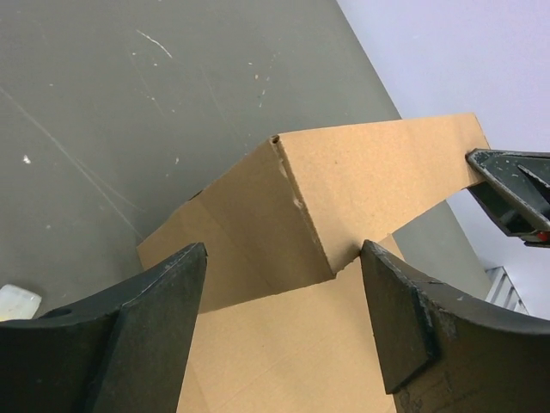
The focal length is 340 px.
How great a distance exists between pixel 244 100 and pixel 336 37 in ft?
0.987

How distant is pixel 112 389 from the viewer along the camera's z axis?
0.236ft

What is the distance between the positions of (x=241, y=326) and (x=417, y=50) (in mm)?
617

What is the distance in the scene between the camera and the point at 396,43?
2.183ft

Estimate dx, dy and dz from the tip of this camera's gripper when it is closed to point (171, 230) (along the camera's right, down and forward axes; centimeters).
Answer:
(-7.0, -0.4, 6.5)

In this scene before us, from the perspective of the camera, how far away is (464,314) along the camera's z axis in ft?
0.230

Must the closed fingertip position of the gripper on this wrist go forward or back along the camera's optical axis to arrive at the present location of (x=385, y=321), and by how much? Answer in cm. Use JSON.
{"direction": "back", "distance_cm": 3.6}

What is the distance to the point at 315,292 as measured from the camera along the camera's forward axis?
1.154 ft

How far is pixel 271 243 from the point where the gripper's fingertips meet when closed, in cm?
0.5

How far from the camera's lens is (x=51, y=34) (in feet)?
0.922

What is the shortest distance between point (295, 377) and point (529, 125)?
0.567 meters

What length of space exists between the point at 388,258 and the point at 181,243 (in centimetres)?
13.3

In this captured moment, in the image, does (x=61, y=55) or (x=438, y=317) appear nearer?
(x=438, y=317)

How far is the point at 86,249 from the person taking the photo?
241 millimetres

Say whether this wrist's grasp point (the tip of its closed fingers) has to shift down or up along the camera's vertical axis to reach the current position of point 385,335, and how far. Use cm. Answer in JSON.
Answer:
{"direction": "down", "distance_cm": 2.5}

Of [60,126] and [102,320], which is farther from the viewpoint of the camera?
[60,126]

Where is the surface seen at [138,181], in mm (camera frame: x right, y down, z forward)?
(-119, -21, 282)

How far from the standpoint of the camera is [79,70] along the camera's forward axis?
28.5 cm

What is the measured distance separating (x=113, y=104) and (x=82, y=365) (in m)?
0.283

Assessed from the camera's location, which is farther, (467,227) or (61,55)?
(467,227)

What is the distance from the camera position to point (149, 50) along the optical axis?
337 mm

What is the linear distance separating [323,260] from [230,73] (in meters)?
0.325

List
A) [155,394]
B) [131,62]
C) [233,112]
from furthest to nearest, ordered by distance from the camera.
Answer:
[233,112] > [131,62] > [155,394]

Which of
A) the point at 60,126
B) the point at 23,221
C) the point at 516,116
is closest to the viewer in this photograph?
the point at 23,221

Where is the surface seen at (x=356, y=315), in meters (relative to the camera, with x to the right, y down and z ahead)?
(0.086, 0.121, 0.376)

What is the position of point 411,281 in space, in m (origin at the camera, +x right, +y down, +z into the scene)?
(0.038, 0.021, 0.096)

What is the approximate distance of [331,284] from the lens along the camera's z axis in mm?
369
